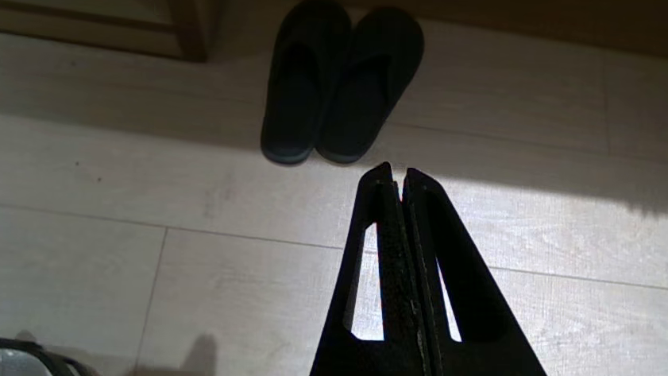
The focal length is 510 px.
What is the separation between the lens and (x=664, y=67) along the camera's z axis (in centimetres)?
79.7

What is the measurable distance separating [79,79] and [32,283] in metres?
0.283

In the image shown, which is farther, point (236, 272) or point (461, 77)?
point (461, 77)

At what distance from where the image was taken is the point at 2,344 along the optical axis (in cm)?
38.6

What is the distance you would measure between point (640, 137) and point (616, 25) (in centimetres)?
20.1

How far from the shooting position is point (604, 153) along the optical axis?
740 millimetres

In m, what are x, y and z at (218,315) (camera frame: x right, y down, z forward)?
(-0.141, 0.157, 0.633)

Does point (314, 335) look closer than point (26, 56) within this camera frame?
Yes

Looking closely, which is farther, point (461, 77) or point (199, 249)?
point (461, 77)

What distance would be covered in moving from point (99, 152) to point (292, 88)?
10.64 inches

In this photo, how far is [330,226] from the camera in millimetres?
679

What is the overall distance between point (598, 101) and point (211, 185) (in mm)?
589

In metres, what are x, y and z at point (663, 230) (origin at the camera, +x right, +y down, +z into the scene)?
(0.474, 0.060, 0.705)

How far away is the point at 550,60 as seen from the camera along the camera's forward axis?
786mm

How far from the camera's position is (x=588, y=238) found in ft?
2.278

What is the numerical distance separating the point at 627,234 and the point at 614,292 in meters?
0.088

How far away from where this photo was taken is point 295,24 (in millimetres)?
752

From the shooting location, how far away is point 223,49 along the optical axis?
757mm

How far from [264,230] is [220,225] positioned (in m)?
0.057

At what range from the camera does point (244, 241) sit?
0.666 m

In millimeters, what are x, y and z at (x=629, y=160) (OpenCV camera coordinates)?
(441, -42, 738)
